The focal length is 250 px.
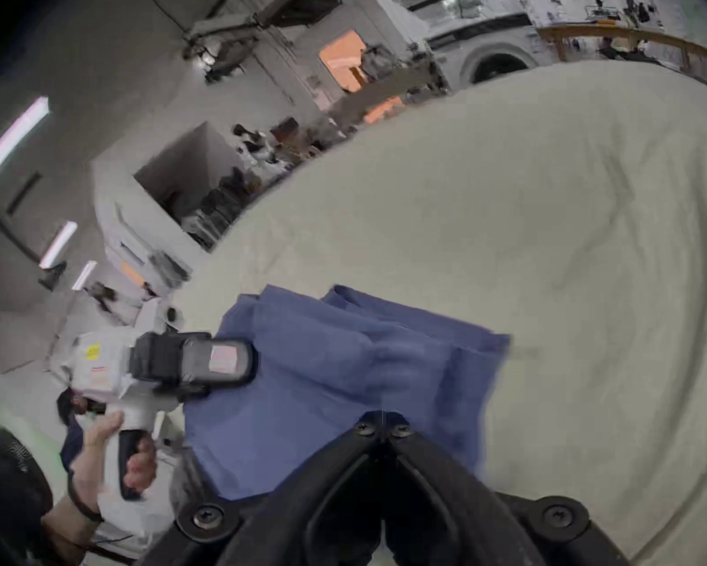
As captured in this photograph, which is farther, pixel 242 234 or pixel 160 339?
pixel 242 234

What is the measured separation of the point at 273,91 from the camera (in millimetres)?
4923

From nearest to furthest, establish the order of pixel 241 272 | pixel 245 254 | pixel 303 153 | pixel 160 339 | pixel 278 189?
pixel 160 339
pixel 241 272
pixel 245 254
pixel 278 189
pixel 303 153

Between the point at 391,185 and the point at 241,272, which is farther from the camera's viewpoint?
the point at 241,272

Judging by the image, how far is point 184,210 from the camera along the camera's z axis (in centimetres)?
532.6

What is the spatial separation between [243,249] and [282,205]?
0.179 meters

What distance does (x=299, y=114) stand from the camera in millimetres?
5337

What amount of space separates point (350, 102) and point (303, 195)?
1186 mm

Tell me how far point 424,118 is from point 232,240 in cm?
77.0

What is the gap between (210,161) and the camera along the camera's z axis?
4.660 meters

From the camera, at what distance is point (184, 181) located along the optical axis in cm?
529.5

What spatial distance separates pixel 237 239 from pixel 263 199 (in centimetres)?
36.8

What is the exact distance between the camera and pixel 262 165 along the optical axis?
3.635 metres

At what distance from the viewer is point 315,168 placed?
875 mm

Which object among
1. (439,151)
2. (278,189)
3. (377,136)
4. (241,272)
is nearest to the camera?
(439,151)

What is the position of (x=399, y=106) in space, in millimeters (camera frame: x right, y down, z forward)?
(326, -1439, 1720)

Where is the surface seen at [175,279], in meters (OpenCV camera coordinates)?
(-3.093, -0.124, 3.726)

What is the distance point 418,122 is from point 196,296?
82.6 centimetres

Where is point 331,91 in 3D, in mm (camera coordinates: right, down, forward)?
(-682, -4826, 5241)

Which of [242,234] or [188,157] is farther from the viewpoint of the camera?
[188,157]

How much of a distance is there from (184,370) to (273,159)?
418.9cm

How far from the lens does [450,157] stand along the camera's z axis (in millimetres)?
323

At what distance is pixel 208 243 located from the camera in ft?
13.697
